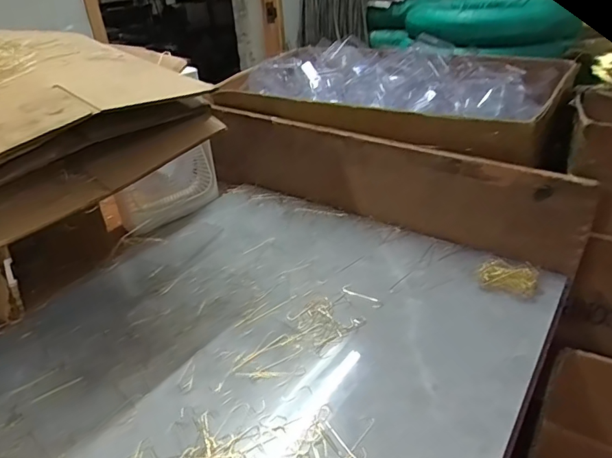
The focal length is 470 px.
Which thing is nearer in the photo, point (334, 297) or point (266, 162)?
point (334, 297)

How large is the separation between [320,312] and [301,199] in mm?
326

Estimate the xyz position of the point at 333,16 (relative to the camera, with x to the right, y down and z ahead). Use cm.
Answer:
(10.0, -76.6, 168.0)

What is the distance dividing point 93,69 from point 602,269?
78.1cm

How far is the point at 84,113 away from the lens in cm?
48.8

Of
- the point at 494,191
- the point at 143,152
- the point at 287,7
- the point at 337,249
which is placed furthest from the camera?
the point at 287,7

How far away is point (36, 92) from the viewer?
0.52 metres

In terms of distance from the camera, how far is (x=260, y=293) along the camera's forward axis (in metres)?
0.66

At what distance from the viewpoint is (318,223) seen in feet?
2.67

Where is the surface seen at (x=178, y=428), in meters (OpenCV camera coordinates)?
(-0.130, 0.203, 0.476)

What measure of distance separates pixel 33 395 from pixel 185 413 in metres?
0.18

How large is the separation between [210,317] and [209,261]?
137 mm

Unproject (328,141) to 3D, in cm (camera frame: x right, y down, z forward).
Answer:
(4.0, -15.4, 82.2)

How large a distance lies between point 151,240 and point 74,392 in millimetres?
316

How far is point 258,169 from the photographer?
0.95 meters

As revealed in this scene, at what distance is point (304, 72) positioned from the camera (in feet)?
3.00

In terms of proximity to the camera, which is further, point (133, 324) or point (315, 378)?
point (133, 324)

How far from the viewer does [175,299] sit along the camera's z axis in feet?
2.16

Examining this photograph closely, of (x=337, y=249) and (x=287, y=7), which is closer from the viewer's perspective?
(x=337, y=249)

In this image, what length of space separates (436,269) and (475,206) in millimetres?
114

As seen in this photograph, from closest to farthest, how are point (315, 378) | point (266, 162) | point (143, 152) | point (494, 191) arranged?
1. point (315, 378)
2. point (143, 152)
3. point (494, 191)
4. point (266, 162)

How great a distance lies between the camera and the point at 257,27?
171.0cm

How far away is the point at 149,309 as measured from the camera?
646 mm
